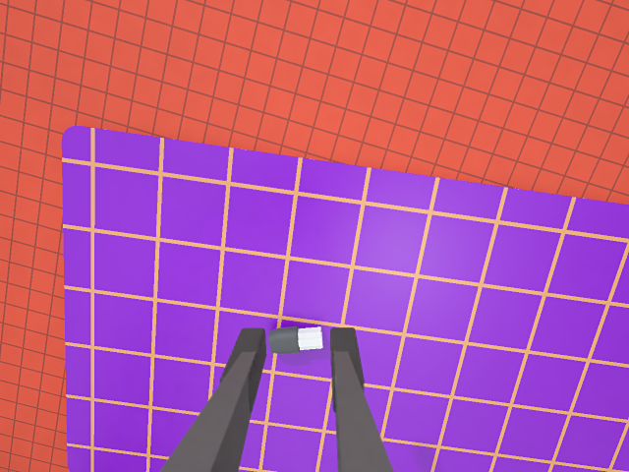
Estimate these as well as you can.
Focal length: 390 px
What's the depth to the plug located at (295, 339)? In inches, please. About 9.6 inches.
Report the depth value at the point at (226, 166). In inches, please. About 9.1 inches.
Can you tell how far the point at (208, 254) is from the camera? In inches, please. About 9.7 inches.
